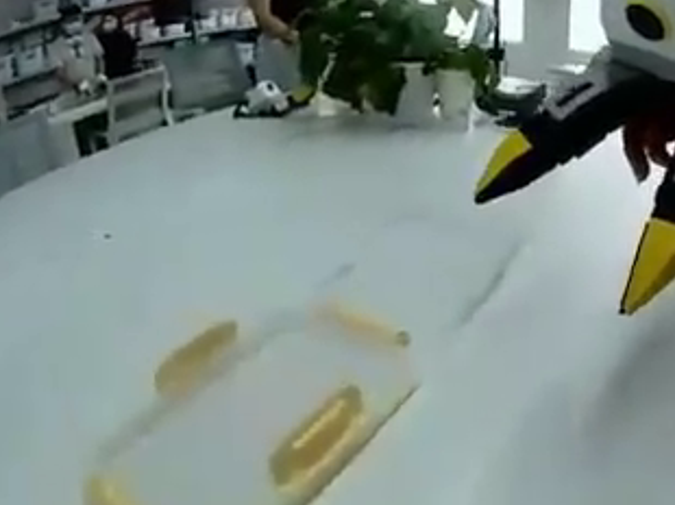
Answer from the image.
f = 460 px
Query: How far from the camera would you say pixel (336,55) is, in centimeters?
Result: Roughly 79.9 cm from the viewpoint.
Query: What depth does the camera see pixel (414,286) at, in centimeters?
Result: Close to 34.3 cm.
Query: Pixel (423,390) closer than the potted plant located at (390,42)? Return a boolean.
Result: True
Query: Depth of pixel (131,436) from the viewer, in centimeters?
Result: Looks like 23.0 cm.
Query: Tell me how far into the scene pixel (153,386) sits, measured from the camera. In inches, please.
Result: I'd say 10.5 in.
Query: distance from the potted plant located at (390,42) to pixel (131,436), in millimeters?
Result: 720 mm or so.
